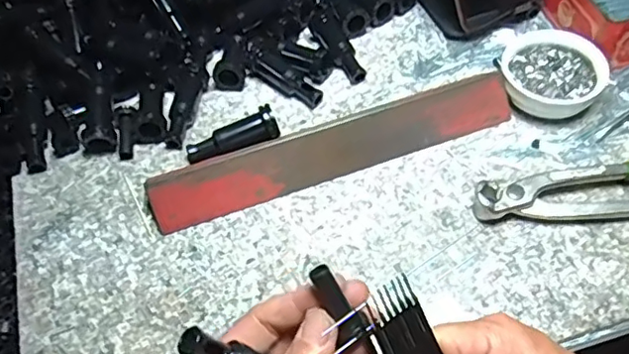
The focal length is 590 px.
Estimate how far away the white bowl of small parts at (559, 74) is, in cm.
43.3
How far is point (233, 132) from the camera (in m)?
0.410
